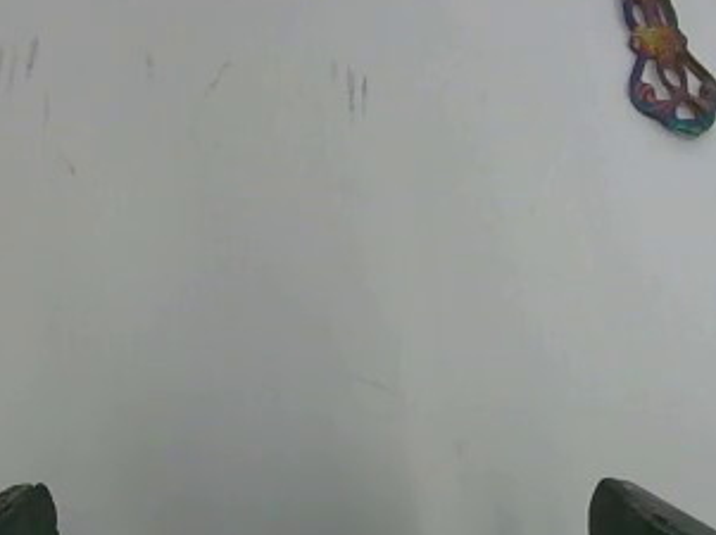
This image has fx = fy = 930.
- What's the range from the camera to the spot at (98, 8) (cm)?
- 27 centimetres
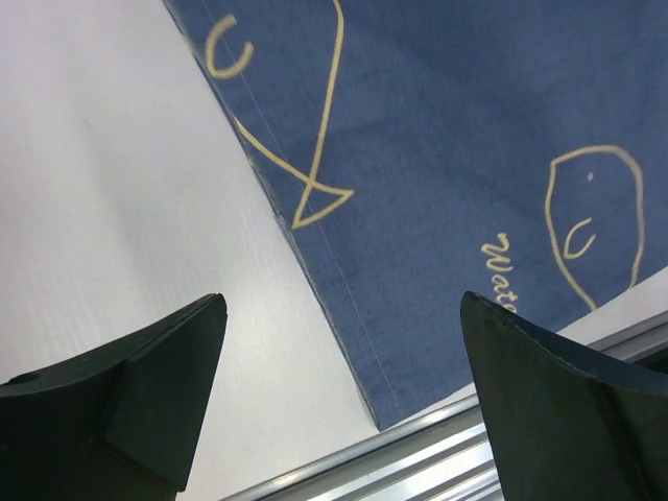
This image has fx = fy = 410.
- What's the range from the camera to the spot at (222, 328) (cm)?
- 15 centimetres
